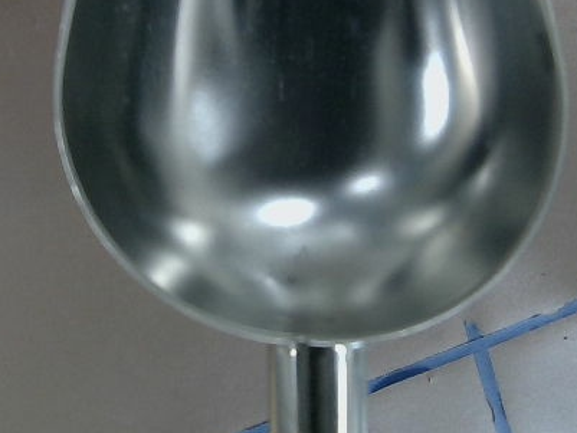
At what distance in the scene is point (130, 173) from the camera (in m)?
0.145

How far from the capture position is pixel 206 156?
15.0 centimetres

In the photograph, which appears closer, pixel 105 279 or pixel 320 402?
pixel 320 402

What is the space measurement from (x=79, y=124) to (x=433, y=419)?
1.271 ft

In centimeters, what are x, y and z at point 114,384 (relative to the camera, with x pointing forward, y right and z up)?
(40.8, -10.6, -10.2)

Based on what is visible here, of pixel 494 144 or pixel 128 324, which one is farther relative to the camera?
pixel 128 324

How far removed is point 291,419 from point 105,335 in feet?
0.980

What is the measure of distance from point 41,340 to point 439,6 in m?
0.316

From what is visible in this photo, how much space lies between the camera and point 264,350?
0.418 m

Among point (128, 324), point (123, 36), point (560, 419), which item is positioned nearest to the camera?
point (123, 36)

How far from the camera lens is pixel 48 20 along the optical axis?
1.029 ft

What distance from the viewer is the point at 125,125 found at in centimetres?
14.7

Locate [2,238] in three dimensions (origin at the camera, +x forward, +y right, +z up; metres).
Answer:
(0.356, -0.155, -0.012)

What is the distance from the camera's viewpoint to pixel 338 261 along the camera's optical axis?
146 mm

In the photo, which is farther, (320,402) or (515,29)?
(515,29)

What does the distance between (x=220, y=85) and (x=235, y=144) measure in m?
0.014

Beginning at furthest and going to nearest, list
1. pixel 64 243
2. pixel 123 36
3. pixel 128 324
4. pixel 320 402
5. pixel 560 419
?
pixel 560 419 > pixel 128 324 > pixel 64 243 > pixel 123 36 > pixel 320 402

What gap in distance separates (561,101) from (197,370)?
306mm

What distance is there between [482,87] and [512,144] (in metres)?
0.015

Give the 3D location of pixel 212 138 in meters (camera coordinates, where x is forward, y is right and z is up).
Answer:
(0.151, -0.017, 0.018)

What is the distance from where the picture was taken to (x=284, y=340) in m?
0.121

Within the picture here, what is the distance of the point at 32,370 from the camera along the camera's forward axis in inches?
15.49

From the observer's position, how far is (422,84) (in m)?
0.157
